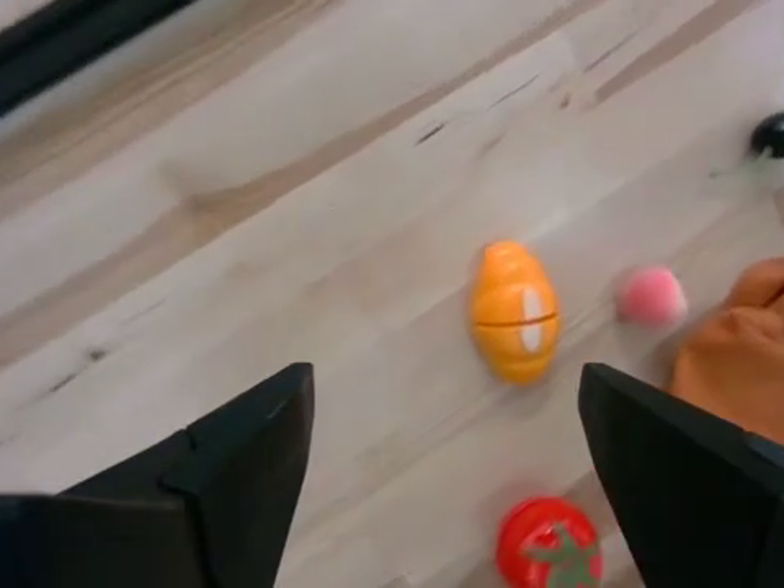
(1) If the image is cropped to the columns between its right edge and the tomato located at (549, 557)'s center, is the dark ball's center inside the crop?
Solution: Yes
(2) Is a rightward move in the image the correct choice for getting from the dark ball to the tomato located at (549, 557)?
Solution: No
